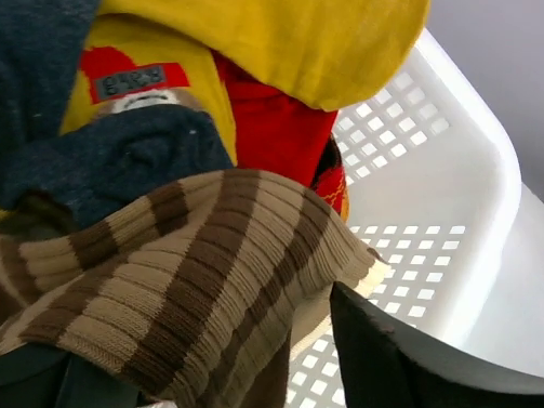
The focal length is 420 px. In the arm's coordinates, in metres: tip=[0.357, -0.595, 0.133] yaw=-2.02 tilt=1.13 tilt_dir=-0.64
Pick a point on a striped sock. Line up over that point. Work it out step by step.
Striped sock: pixel (196, 281)
Spot straight below the gripper: (236, 293)
Gap right in the image ≈ -0.025 m
Gap up in the image ≈ -0.001 m
Image right, in the arm's axes = (cos(yaw), sin(yaw)) = (cos(-2.02), sin(-2.02)) = (-0.434, -0.901)
Image up, in the arm's axes = (-sin(yaw), cos(yaw)) = (0.901, -0.434)
Move = gap right × image right + gap up × image up = -0.025 × (-0.434, -0.901) + (-0.001) × (0.901, -0.434) = (0.010, 0.023) m
Target = tip + move = (0.357, -0.595) + (0.010, 0.023) = (0.367, -0.572) m
Distance to move = √(0.010² + 0.023²) = 0.025 m
Already lined up (within 0.02 m)? 0.025 ≥ 0.02, so no
